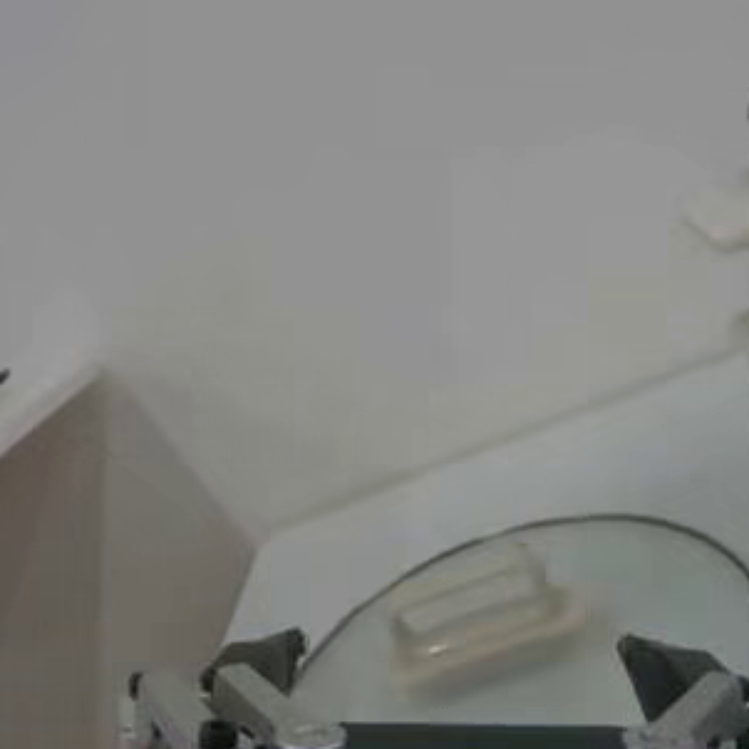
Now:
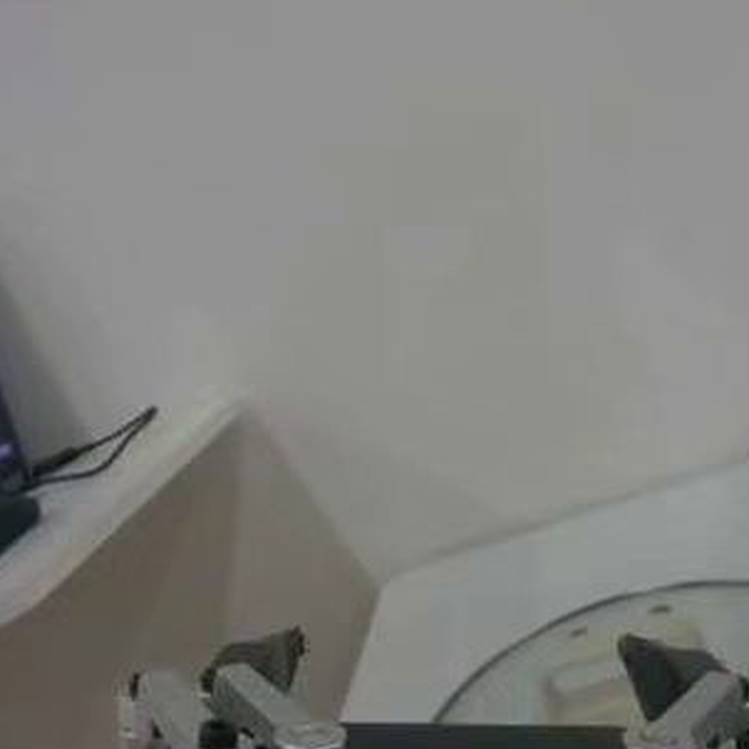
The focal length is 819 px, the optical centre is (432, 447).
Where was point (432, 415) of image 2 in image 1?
[298, 370]
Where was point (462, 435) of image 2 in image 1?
[329, 389]
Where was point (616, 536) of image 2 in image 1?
[482, 482]
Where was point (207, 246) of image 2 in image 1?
[50, 200]
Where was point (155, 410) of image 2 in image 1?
[6, 374]
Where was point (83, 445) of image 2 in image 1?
out of view
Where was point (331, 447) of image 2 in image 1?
[196, 407]
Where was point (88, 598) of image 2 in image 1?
out of view
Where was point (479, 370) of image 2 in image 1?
[343, 323]
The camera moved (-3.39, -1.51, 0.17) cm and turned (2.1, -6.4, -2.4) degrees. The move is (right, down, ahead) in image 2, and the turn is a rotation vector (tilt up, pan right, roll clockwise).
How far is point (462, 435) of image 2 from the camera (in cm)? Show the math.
Match in image 1: (329, 389)
Lens distortion: small
Corrected for the turn = (329, 389) rotated by (-2.1, 6.4, 2.4) degrees = (423, 417)
Parallax in x = 423 - 462 = -39 px
Pixels from centre = 423 - 432 = -9 px
Depth = (focal length * move right - pixels from centre * move ahead) / parallax = (819 * (-3.39) - (-9) * 0.17) / (-39) = (-2776.41 - (-1.53)) / (-39) = -2774.88 / (-39) = 71.2 cm
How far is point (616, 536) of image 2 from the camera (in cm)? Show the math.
Match in image 1: (482, 482)
Lens distortion: small
Corrected for the turn = (482, 482) rotated by (-2.1, 6.4, 2.4) degrees = (573, 517)
Parallax in x = 573 - 616 = -43 px
Pixels from centre = 573 - 432 = 141 px
Depth = (focal length * move right - pixels from centre * move ahead) / parallax = (819 * (-3.39) - 141 * 0.17) / (-43) = (-2776.41 - 23.97) / (-43) = -2800.38 / (-43) = 65.1 cm
